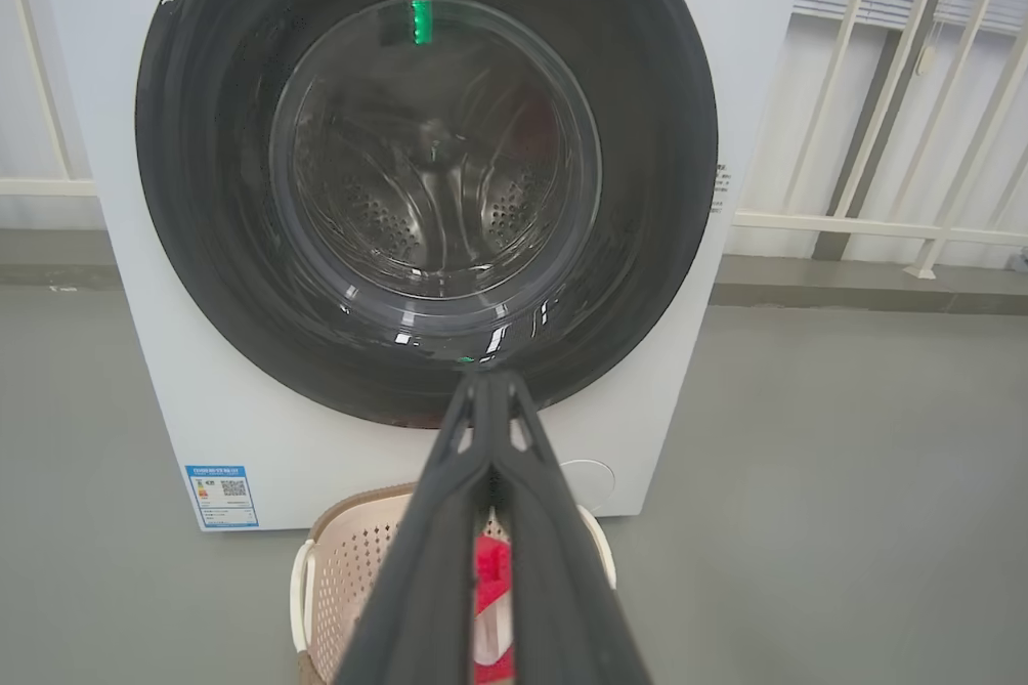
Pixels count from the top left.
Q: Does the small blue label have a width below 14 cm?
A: yes
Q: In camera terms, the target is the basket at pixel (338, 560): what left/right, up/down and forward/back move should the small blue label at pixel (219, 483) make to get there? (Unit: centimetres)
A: 15.5 cm right, 5.8 cm down, 5.7 cm back
